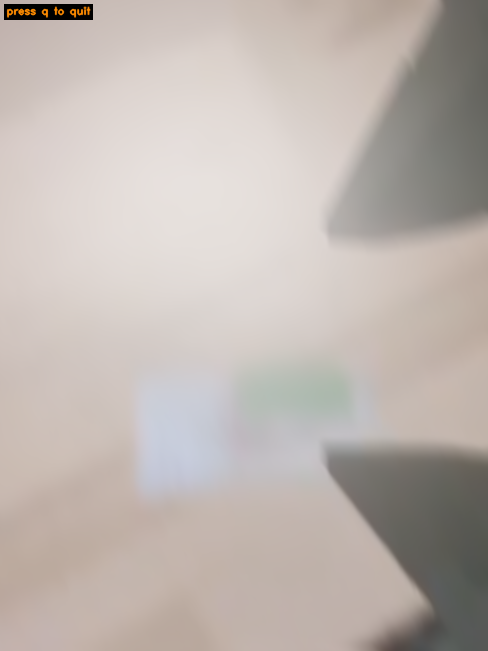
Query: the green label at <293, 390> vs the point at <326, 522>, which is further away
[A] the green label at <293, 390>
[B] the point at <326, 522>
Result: B
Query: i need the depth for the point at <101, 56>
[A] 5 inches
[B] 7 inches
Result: B
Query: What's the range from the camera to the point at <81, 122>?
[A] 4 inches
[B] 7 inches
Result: B
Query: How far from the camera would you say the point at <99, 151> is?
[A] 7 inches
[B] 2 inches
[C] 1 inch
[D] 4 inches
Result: A
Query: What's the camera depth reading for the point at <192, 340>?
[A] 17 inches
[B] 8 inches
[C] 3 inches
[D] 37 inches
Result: B
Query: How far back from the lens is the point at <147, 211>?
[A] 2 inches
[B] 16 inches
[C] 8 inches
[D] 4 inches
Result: C
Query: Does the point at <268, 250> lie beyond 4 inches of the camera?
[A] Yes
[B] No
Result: A
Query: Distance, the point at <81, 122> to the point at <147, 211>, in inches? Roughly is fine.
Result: 1 inch
